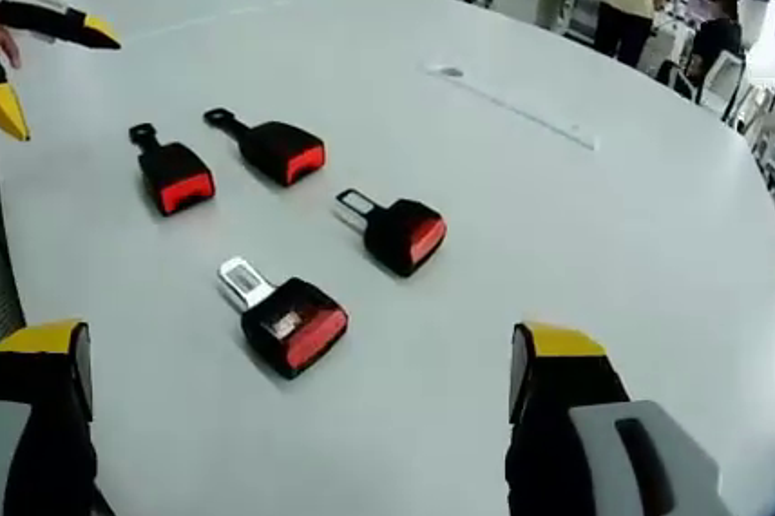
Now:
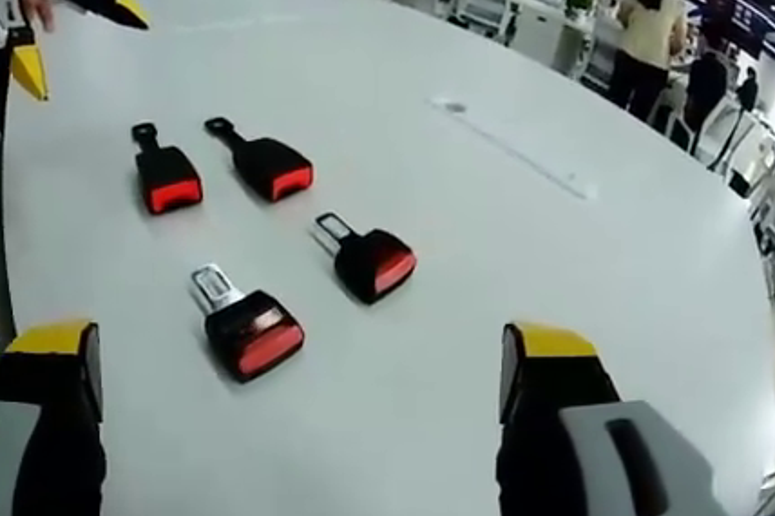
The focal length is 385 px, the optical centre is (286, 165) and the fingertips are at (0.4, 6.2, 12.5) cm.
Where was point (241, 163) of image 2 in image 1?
[249, 151]
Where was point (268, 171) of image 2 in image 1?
[279, 155]
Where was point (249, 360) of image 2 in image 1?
[296, 354]
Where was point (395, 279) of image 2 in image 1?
[429, 247]
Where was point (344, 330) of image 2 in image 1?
[385, 306]
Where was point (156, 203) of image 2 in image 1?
[167, 203]
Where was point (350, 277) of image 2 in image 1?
[382, 252]
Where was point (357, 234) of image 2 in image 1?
[382, 207]
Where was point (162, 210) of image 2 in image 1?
[173, 210]
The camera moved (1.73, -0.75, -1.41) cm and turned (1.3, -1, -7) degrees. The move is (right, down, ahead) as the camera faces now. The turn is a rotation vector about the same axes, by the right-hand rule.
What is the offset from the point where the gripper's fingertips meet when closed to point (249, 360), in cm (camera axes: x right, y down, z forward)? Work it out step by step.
Same point in image 1: (296, 354)
Lens distortion: too large to triangulate
Depth by eye ≈ 20.8 cm
Right of the camera ≈ -2.2 cm
Down from the camera ≈ 11.7 cm
From the fingertips = (right, down, depth) - fingertips = (-2.2, 11.7, 20.8) - (0.4, 6.2, 12.5) = (-2.6, 5.5, 8.3) cm
Would closing now pinch that exact spot? no
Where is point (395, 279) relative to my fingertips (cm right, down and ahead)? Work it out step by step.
Same point in image 1: (429, 247)
Lens distortion: small
With the camera's turn undone = (429, 247) rotated by (-1.3, 1, 7) degrees = (426, 274)
Shift in x = 426 - 395 = 31 px
Pixels from centre = 426 - 286 = 140 px
Depth = (focal length × move right - pixels from centre × move ahead) / shift = (385 × 1.73 - 140 × (-1.41)) / 31 = (666.05 - (-197.4)) / 31 = 863.45 / 31 = 27.9 cm
Right of the camera ≈ 8.4 cm
Down from the camera ≈ 8.8 cm
From the fingertips = (right, down, depth) - fingertips = (8.4, 8.8, 27.9) - (0.4, 6.2, 12.5) = (8.0, 2.6, 15.4) cm
Would closing now pinch that exact spot? no
